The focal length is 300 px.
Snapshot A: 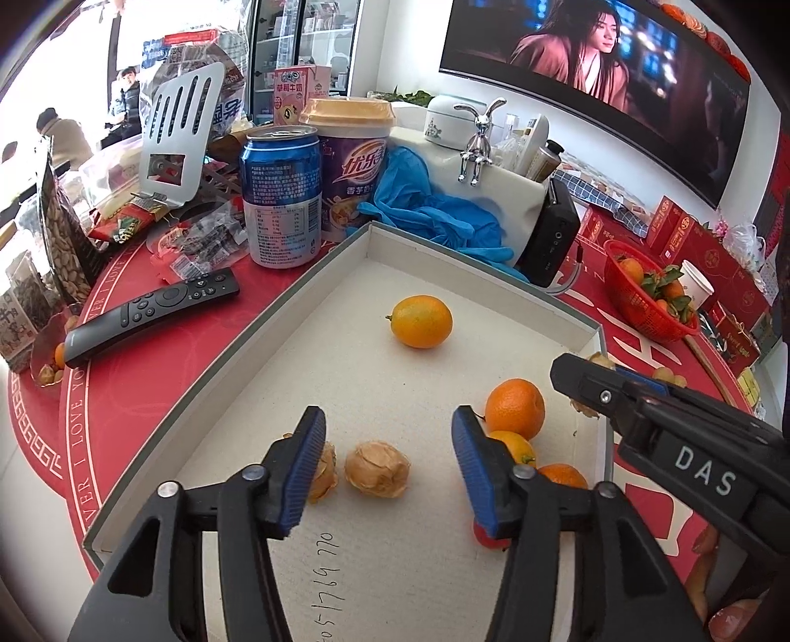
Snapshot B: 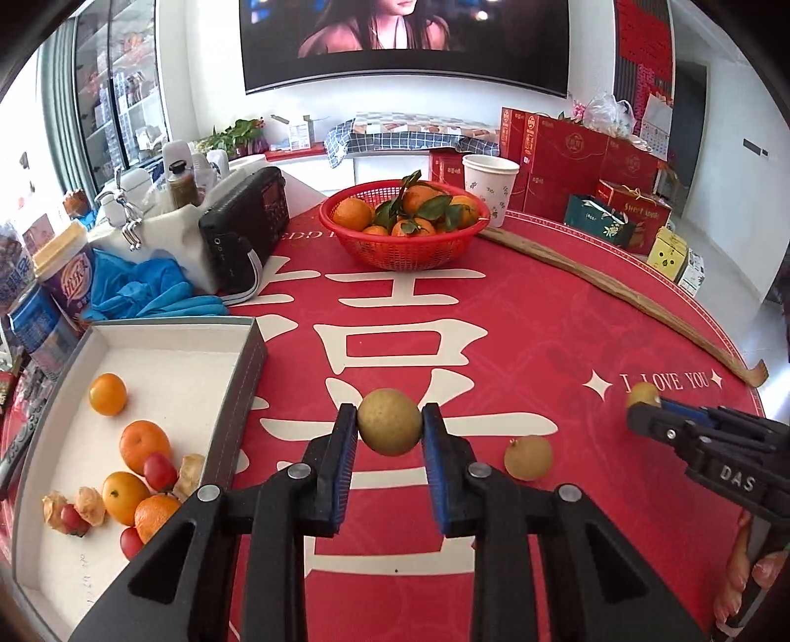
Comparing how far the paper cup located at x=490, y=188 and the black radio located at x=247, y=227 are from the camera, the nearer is the black radio.
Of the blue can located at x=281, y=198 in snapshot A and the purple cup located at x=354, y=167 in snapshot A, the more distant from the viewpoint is the purple cup.
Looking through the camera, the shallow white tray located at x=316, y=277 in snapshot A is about 0.188 m away.
